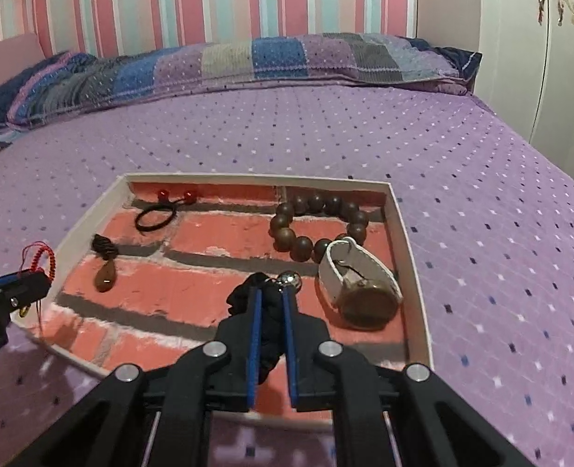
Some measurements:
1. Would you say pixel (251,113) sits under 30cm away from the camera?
no
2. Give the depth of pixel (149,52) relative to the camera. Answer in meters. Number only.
1.131
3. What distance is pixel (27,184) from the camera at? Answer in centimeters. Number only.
39.6
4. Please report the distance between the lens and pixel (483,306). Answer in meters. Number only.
0.206
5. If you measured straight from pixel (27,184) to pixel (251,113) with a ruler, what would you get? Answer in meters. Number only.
0.525
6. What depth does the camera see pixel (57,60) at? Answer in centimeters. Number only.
95.9
